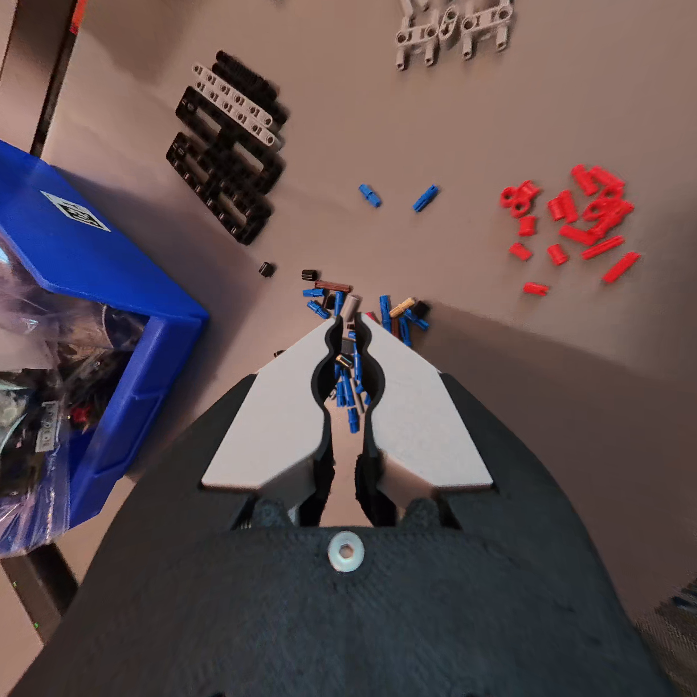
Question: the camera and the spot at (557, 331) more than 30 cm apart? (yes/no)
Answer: No

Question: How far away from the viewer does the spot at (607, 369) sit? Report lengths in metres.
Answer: 0.142 m from the camera.

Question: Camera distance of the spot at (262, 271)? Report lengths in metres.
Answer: It's about 0.202 m away.

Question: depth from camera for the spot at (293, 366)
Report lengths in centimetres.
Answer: The depth is 9.8 cm.

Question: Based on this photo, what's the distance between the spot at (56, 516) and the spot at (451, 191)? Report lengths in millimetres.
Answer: Roughly 309 mm.

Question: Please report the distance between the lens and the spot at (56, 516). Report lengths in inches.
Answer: 7.2 in.

